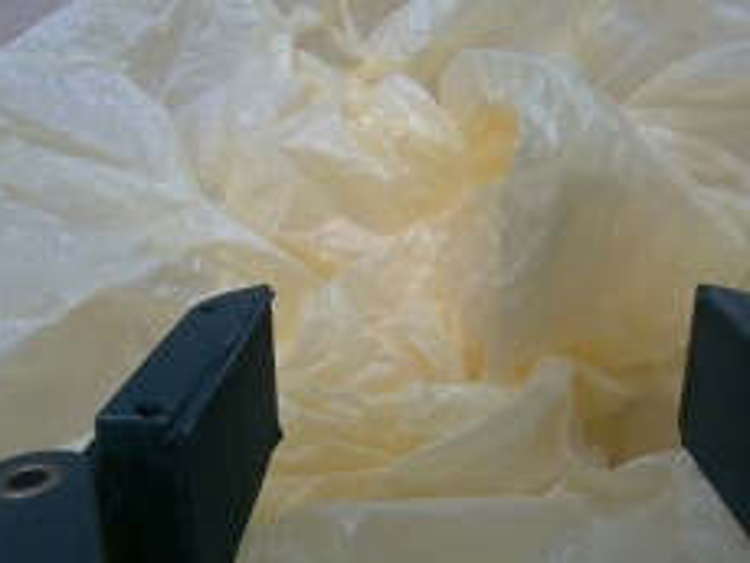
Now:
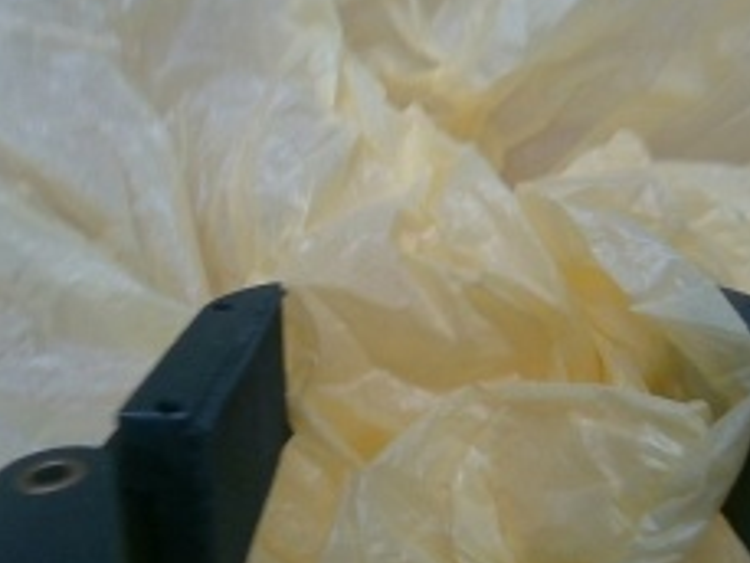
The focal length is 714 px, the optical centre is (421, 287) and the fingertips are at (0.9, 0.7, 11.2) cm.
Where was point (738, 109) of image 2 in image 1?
[606, 71]
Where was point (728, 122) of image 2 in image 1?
[601, 81]
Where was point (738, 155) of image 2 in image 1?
[613, 99]
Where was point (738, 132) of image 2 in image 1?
[609, 86]
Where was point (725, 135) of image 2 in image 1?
[606, 96]
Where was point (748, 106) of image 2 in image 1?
[618, 69]
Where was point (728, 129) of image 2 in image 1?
[602, 86]
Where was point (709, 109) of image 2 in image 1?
[585, 75]
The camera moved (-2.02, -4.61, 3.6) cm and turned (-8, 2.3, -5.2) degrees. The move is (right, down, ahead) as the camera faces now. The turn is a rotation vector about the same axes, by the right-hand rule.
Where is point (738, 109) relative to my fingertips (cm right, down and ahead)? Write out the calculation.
Same point in image 1: (606, 71)
Lens distortion: small
With the camera's turn undone = (606, 71) rotated by (8, -2.3, 5.2) degrees = (609, -23)
Shift in y = -23 - 109 = -132 px
Pixels from centre = -23 - 287 = -310 px
Depth = (focal length × move down - pixels from centre × move ahead) / shift = (714 × (-4.61) - (-310) × 3.6) / (-132) = (-3291.54 - (-1116)) / (-132) = -2175.54 / (-132) = 16.5 cm
Right of the camera = (x - centre x) × depth / focal length = (738 - 421) × 16.5 / 714 = 7.3 cm
Down from the camera = (y - centre y) × depth / focal length = (109 - 287) × 16.5 / 714 = -4.1 cm
From the fingertips = (right, down, depth) - fingertips = (7.3, -4.1, 16.5) - (0.9, 0.7, 11.2) = (6.4, -4.8, 5.3) cm
Is that point where the fingertips would close? no
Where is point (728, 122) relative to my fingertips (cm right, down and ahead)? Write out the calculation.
Same point in image 1: (601, 81)
Lens distortion: small
With the camera's turn undone = (601, 81) rotated by (8, -2.3, 5.2) degrees = (602, -12)
Shift in y = -12 - 122 = -134 px
Pixels from centre = -12 - 287 = -299 px
Depth = (focal length × move down - pixels from centre × move ahead) / shift = (714 × (-4.61) - (-299) × 3.6) / (-134) = (-3291.54 - (-1076.4)) / (-134) = -2215.14 / (-134) = 16.5 cm
Right of the camera = (x - centre x) × depth / focal length = (728 - 421) × 16.5 / 714 = 7.1 cm
Down from the camera = (y - centre y) × depth / focal length = (122 - 287) × 16.5 / 714 = -3.8 cm
From the fingertips = (right, down, depth) - fingertips = (7.1, -3.8, 16.5) - (0.9, 0.7, 11.2) = (6.2, -4.5, 5.3) cm
Is that point where the fingertips would close? no
